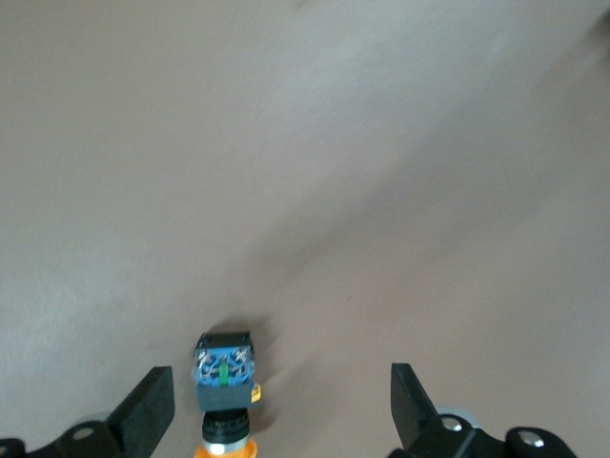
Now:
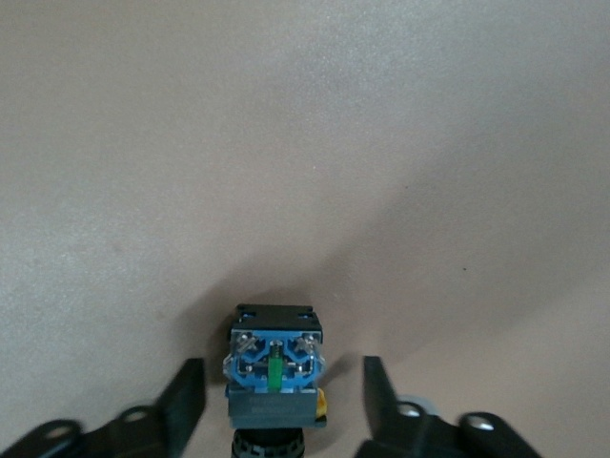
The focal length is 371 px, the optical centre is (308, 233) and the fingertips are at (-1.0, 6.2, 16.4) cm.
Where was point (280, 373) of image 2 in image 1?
[227, 375]
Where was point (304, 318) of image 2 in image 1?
[242, 338]
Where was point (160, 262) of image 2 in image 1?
[148, 312]
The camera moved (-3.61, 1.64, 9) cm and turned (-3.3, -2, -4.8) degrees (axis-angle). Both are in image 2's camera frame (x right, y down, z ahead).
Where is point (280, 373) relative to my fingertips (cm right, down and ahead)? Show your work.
In image 1: (227, 375)
Lens distortion: small
Without the rotation = (227, 375) rotated by (3.3, 2, 4.8) degrees = (232, 344)
Parallax in x = 232 - 280 = -48 px
Pixels from centre = 232 - 308 = -76 px
Depth = (focal length * move right - pixels from centre * move ahead) / parallax = (371 * (-3.61) - (-76) * 9) / (-48) = (-1339.31 - (-684)) / (-48) = -655.31 / (-48) = 13.7 cm
Right of the camera = (x - centre x) * depth / focal length = (280 - 308) * 13.7 / 371 = -1.0 cm
Down from the camera = (y - centre y) * depth / focal length = (373 - 233) * 13.7 / 371 = 5.2 cm
Offset = (right, down, depth) - fingertips = (-1.0, 5.2, 13.7) - (-1.0, 6.2, 16.4) = (0.0, -1.0, -2.7) cm
Between the fingers? maybe
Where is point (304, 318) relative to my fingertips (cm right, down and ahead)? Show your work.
In image 1: (242, 338)
Lens distortion: small
Without the rotation = (242, 338) rotated by (3.3, 2, 4.8) degrees = (249, 310)
Parallax in x = 249 - 304 = -55 px
Pixels from centre = 249 - 308 = -59 px
Depth = (focal length * move right - pixels from centre * move ahead) / parallax = (371 * (-3.61) - (-59) * 9) / (-55) = (-1339.31 - (-531)) / (-55) = -808.31 / (-55) = 14.7 cm
Right of the camera = (x - centre x) * depth / focal length = (304 - 308) * 14.7 / 371 = -0.2 cm
Down from the camera = (y - centre y) * depth / focal length = (318 - 233) * 14.7 / 371 = 3.4 cm
Offset = (right, down, depth) - fingertips = (-0.2, 3.4, 14.7) - (-1.0, 6.2, 16.4) = (0.8, -2.8, -1.7) cm
Between the fingers? no
